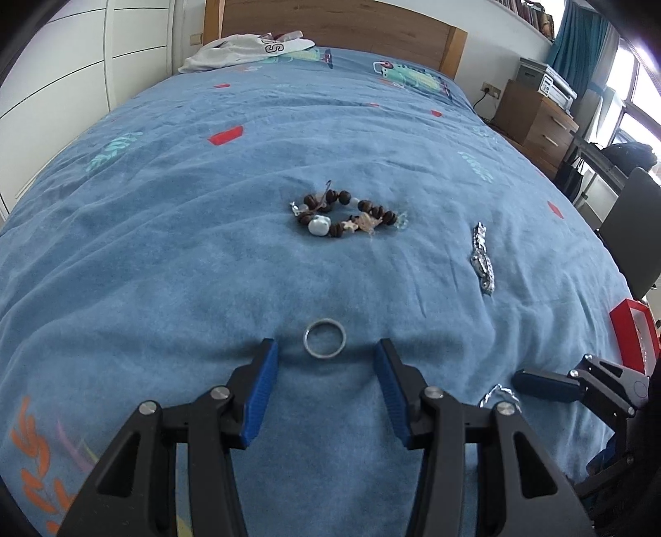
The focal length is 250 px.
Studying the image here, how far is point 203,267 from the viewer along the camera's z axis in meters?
0.131

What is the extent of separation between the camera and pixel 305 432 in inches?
3.69

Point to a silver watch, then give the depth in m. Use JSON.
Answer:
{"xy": [482, 258], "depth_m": 0.173}

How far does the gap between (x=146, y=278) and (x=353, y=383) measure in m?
0.127

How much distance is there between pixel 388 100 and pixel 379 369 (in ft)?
2.000

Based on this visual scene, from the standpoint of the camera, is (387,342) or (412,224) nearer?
(387,342)

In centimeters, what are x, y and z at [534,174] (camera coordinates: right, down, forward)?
(51.9, -25.8, 43.6)

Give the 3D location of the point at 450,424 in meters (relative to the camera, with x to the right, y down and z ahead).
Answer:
(0.036, 0.043, 0.059)

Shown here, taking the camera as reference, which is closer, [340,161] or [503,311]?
[503,311]

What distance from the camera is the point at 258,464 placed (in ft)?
0.270

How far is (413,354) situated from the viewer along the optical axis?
0.395 feet

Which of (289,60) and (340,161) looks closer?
(340,161)

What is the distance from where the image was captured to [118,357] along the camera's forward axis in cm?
9.1

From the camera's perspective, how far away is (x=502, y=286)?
16.1cm

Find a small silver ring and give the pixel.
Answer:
(324,338)

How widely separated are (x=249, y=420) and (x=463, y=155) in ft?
1.412

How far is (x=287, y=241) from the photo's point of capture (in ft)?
0.502

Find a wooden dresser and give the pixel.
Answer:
(537, 120)

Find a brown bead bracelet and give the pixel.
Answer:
[345,213]

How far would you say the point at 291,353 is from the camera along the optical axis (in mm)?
113

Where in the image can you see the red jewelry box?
[634, 331]

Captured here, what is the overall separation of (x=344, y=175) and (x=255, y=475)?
0.213m
